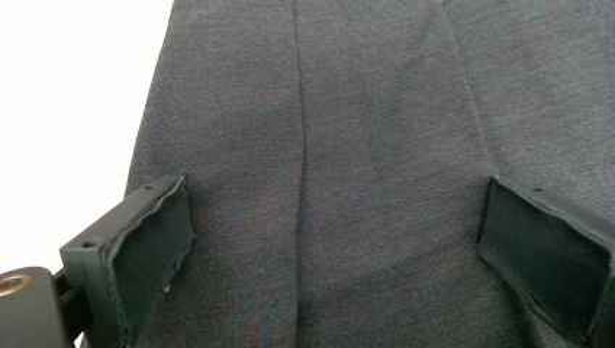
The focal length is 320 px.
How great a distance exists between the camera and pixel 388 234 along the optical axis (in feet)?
0.359

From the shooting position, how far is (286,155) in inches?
4.94

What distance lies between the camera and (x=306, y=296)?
102 millimetres

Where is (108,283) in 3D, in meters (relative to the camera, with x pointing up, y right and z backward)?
(-0.022, -0.040, -0.062)

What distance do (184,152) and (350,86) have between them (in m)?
0.075

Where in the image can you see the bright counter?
(71, 109)

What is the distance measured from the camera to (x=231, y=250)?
108mm

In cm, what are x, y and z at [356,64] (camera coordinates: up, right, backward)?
(5.0, 2.2, -14.4)

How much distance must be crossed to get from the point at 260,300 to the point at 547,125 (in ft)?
0.442

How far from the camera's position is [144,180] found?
0.118m

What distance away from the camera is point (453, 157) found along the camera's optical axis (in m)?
0.120

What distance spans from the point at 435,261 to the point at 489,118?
2.71 inches

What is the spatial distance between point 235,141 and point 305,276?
0.057m

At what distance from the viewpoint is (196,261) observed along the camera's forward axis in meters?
0.107

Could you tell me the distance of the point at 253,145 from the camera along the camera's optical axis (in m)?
0.124
